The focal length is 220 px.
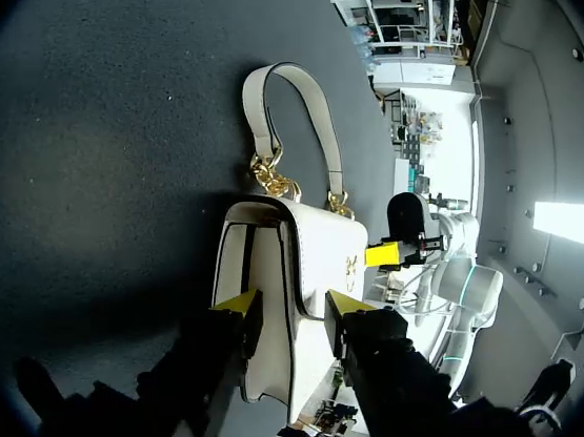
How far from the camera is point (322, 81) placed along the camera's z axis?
0.22 meters

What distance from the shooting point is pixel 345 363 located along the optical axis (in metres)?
0.07

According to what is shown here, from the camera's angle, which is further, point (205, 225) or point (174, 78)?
point (205, 225)

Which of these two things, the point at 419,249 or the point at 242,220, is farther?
the point at 419,249

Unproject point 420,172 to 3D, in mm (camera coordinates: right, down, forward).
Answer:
(3093, -1091, 4659)

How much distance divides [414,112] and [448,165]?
161.2 cm

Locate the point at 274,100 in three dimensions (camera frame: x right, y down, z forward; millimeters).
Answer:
(-13, -88, 148)

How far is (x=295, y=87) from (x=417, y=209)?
10.22 inches

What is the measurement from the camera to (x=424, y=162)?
4.70 m

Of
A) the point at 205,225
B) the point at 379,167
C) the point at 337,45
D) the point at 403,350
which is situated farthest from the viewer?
the point at 379,167

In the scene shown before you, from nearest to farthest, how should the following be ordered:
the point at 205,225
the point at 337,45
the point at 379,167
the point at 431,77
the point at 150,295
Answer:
the point at 150,295
the point at 205,225
the point at 337,45
the point at 379,167
the point at 431,77

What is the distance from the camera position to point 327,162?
0.812 feet

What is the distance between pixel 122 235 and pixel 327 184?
0.22 metres

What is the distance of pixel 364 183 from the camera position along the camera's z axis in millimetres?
455

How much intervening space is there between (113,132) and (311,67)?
20.4 cm

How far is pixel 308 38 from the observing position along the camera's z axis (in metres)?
0.18

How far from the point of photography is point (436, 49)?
2.55 meters

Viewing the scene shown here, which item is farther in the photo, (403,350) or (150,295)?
(150,295)

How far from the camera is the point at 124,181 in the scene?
7.0cm

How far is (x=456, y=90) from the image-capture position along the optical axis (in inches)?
135.87

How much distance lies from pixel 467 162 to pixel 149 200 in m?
6.25

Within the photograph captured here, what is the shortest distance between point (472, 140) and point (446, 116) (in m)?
0.95

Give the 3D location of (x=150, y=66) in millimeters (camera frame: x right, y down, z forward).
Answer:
(-62, -66, 66)
